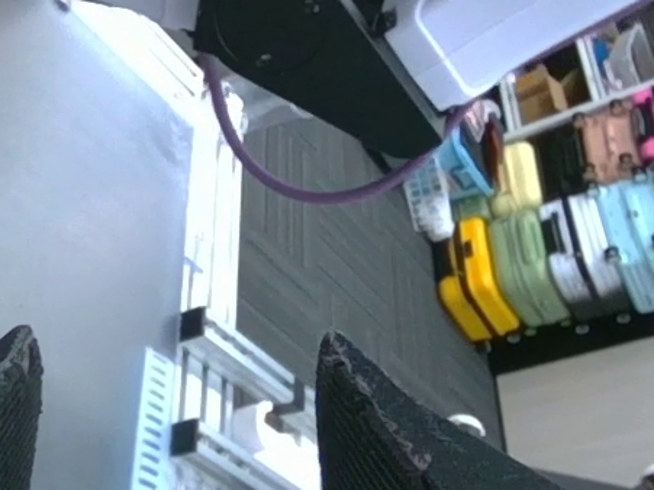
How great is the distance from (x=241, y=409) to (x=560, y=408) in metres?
3.48

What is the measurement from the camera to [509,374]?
4317 mm

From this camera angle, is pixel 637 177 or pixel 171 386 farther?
pixel 637 177

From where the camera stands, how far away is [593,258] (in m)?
3.98

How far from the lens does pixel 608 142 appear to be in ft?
13.84

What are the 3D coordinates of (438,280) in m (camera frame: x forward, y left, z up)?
(4.172, -0.457, -0.151)

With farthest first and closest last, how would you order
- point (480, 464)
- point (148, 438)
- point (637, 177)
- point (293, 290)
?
1. point (637, 177)
2. point (293, 290)
3. point (148, 438)
4. point (480, 464)

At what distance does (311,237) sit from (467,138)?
136.4 cm

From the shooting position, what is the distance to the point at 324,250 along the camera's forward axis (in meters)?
3.21

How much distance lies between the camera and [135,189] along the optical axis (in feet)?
2.73

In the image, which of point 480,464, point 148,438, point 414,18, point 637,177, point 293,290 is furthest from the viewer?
point 637,177

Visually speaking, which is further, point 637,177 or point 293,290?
point 637,177

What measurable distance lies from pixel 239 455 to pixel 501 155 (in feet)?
12.20

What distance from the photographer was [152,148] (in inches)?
34.64

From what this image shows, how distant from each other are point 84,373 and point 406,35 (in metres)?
0.42

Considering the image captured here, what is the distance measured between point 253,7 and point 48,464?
384mm

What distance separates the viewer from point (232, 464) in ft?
2.59

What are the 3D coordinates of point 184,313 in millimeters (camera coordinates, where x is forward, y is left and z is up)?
(831, 129, -61)

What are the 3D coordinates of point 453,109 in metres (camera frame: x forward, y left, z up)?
(0.407, -0.051, 0.057)

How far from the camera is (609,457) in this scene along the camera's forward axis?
396.3cm

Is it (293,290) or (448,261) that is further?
(448,261)

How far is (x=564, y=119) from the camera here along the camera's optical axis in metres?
4.33

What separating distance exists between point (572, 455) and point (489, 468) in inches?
163.03
